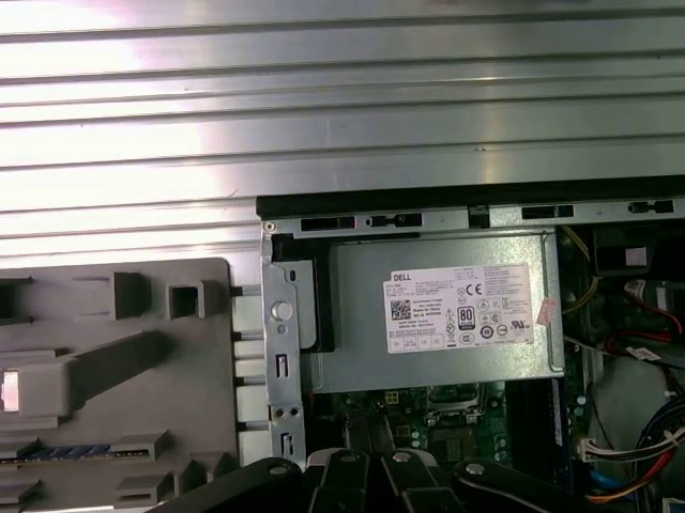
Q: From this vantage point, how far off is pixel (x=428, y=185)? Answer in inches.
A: Approximately 15.2 inches.
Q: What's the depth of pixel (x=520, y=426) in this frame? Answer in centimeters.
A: It's roughly 35.9 centimeters from the lens.
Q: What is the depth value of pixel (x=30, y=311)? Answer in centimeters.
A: The depth is 36.9 centimeters.
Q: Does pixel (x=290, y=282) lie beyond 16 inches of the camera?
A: no
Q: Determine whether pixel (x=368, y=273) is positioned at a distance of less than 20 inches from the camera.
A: yes
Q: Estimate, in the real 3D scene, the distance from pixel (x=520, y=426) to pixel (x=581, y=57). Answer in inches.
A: It's about 13.5 inches.
